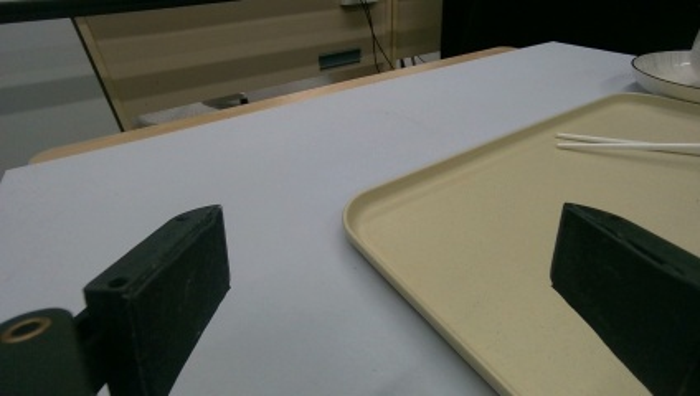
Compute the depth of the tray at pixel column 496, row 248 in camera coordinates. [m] 0.213m
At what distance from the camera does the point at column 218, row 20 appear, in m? 1.192m
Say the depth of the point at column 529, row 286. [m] 0.188m
